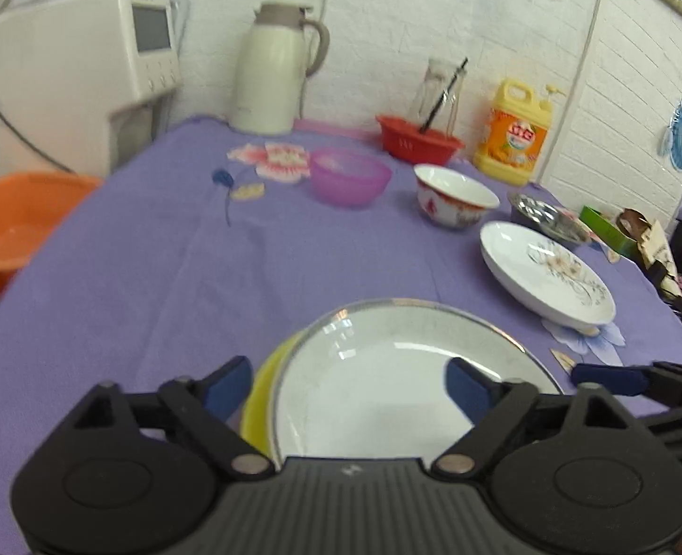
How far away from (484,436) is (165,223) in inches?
12.12

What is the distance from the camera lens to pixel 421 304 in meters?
0.202

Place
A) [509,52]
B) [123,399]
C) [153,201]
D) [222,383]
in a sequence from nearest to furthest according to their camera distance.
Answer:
[123,399] → [222,383] → [153,201] → [509,52]

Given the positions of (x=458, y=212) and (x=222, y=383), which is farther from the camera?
(x=458, y=212)

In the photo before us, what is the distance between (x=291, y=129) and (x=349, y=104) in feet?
0.527

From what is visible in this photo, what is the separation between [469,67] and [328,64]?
0.322 meters

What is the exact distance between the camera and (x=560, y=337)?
0.283 meters

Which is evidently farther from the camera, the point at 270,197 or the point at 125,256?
the point at 270,197

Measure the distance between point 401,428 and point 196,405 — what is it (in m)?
0.118

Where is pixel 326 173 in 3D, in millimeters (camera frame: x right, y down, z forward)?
(-16, -111, 366)

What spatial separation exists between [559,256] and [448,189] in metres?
0.174

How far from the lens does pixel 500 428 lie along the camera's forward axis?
0.228 feet

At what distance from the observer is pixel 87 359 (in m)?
0.163

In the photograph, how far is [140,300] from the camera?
212 millimetres

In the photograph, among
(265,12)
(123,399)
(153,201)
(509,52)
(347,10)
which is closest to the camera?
(123,399)

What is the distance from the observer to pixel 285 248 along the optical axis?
0.987 ft

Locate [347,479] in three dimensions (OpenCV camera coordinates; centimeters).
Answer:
(0.1, 3.7, 5.6)

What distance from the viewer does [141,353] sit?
181 millimetres

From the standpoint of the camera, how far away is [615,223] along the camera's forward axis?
2.686ft

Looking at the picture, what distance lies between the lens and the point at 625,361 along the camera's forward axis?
270mm

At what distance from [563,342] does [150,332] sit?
0.336m

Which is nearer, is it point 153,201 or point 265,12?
point 153,201

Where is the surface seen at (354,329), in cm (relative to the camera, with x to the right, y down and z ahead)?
(0.7, 2.8, 18.8)
